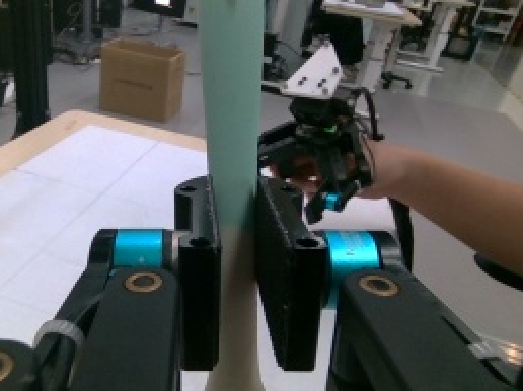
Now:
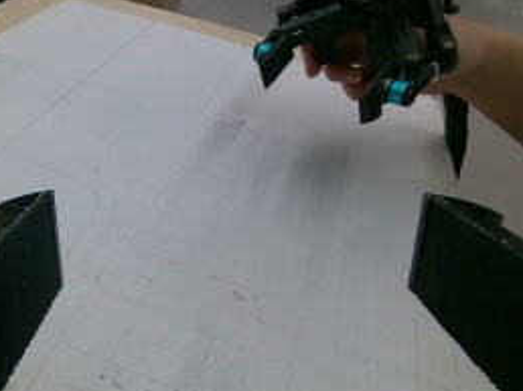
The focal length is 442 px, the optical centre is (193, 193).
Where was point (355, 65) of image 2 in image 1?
[312, 178]
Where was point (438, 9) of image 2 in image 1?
[361, 141]
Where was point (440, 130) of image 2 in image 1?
[392, 225]
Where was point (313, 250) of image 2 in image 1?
hidden
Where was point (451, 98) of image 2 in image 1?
[393, 200]
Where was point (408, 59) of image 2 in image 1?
[337, 178]
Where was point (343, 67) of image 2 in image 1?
[302, 181]
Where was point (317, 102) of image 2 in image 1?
hidden
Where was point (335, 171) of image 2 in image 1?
hidden
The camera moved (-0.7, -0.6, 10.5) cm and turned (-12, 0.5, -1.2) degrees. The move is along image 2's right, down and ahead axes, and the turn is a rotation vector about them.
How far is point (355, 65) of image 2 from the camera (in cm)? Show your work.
Match in image 1: (312, 178)
Lens distortion: small
With the camera's turn undone = (312, 178) rotated by (12, -0.5, 1.2) degrees = (313, 86)
Parallax in x = 313 - 355 = -42 px
Pixels from centre = 313 - 193 = 120 px
Depth = (focal length × move right - pixels from centre × move ahead) / parallax = (442 × (-0.7) - 120 × 10.5) / (-42) = (-309.4 - 1260) / (-42) = -1569.4 / (-42) = 37.4 cm
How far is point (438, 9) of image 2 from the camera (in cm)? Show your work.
Match in image 1: (361, 141)
Lens distortion: small
With the camera's turn undone = (361, 141) rotated by (12, -0.5, 1.2) degrees = (367, 47)
Parallax in x = 367 - 438 = -71 px
Pixels from centre = 367 - 193 = 174 px
Depth = (focal length × move right - pixels from centre × move ahead) / parallax = (442 × (-0.7) - 174 × 10.5) / (-71) = (-309.4 - 1827) / (-71) = -2136.4 / (-71) = 30.1 cm
